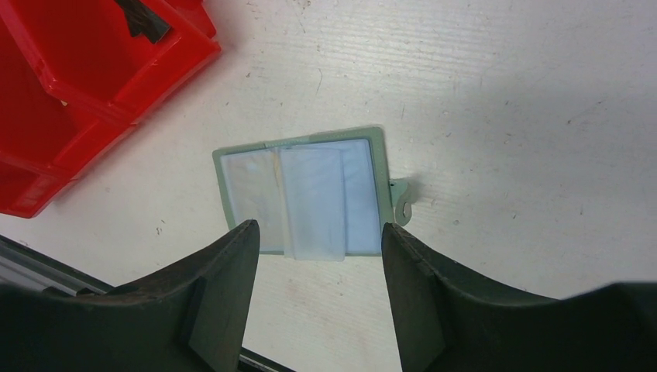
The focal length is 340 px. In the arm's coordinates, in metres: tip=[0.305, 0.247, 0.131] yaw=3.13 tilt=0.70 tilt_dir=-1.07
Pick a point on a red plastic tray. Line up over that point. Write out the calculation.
Red plastic tray: at (87, 77)
Going straight down, the gripper lands at: (381, 170)
Gap right in the picture ≈ -0.243 m
Gap up in the picture ≈ 0.069 m
Picture right, in the arm's axes = (cos(yaw), sin(yaw)) = (cos(3.13), sin(3.13)) = (-1.000, 0.012)
Picture up, in the arm's axes = (-sin(yaw), cos(yaw)) = (-0.012, -1.000)
Move = gap right × picture right + gap up × picture up = -0.243 × (-1.000, 0.012) + 0.069 × (-0.012, -1.000) = (0.242, -0.072) m
Target = tip + move = (0.305, 0.247) + (0.242, -0.072) = (0.547, 0.175) m
Length of the move = √(0.242² + (-0.072)²) = 0.252 m
Already lined up (within 0.02 m)? 0.252 ≥ 0.02, so no
